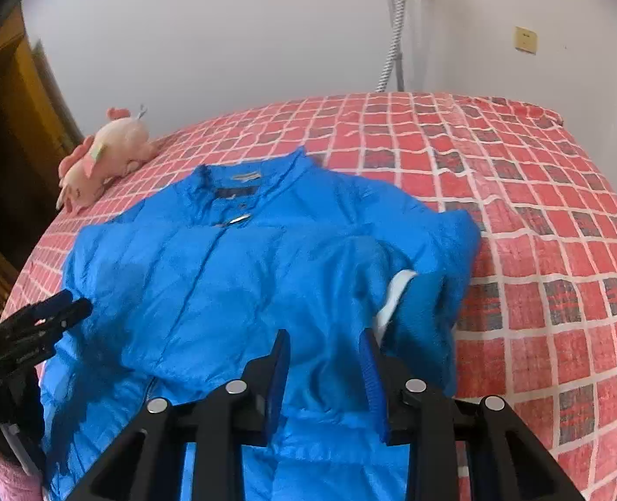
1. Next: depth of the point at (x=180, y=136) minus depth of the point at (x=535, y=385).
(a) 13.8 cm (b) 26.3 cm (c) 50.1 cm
(c) 50.1 cm
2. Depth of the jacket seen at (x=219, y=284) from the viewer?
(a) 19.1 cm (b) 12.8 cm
(a) 19.1 cm
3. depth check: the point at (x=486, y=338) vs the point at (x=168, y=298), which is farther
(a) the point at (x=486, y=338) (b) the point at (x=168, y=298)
(b) the point at (x=168, y=298)
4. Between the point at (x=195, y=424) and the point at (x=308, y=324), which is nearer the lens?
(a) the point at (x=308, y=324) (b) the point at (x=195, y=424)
(b) the point at (x=195, y=424)
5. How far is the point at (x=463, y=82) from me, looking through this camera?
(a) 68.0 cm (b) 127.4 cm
(a) 68.0 cm
